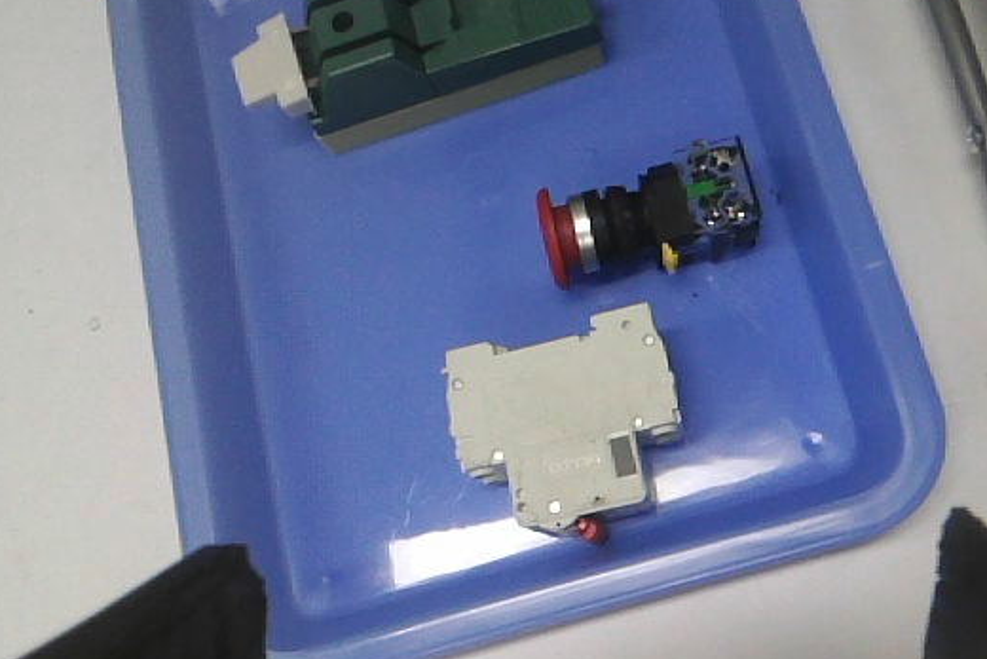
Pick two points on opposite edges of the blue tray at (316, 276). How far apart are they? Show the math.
Real size ≈ 26.2 cm
Edge pixels: (156, 337), (877, 234)
Size in pixels = √((877 - 156)² + (337 - 234)²) = 728 px
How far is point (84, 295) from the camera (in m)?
0.390
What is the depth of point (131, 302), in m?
0.385
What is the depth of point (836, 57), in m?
0.368
